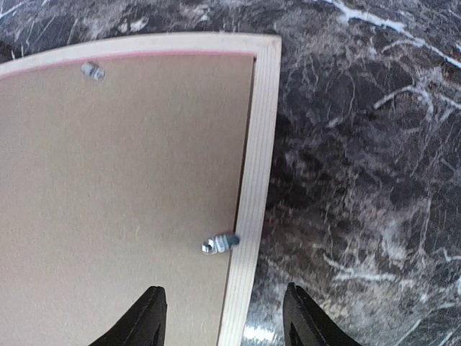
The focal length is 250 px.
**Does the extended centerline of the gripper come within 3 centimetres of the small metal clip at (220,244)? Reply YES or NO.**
YES

